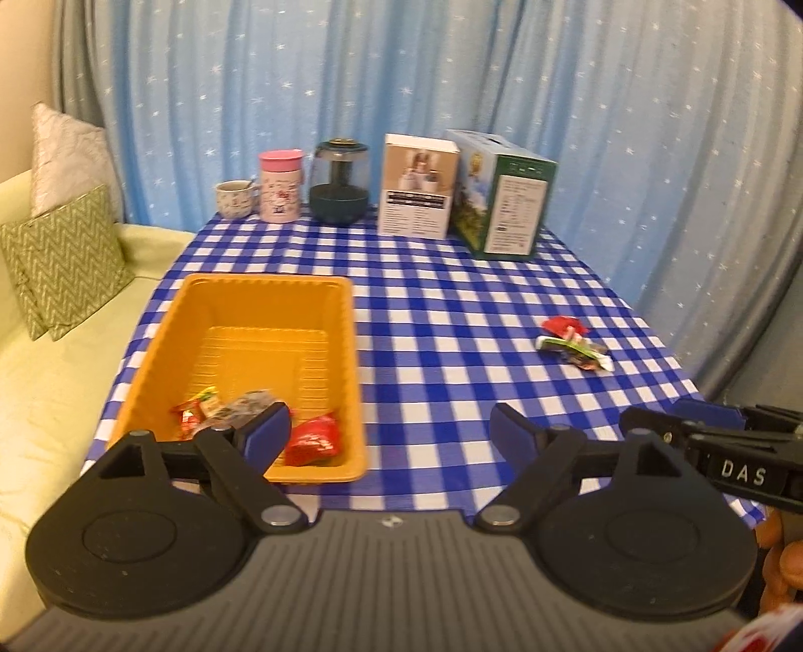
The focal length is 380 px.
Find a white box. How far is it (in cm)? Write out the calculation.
Position in the image: (416, 186)
Endpoints: (381, 183), (453, 191)
Span in pixels = sqrt((453 - 381)^2 + (191 - 183)^2) = 72 px
Real span: about 13.5 cm
Depth = focal length * real span / span in pixels = 380 * 13.5 / 72 = 71.2 cm
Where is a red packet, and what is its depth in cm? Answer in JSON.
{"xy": [311, 440], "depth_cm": 29.6}
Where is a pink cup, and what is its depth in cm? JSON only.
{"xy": [281, 186], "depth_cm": 68.0}
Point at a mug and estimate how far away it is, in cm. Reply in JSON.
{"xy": [234, 197], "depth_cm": 68.3}
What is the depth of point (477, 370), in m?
0.442
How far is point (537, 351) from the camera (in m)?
0.483
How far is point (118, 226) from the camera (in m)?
1.015
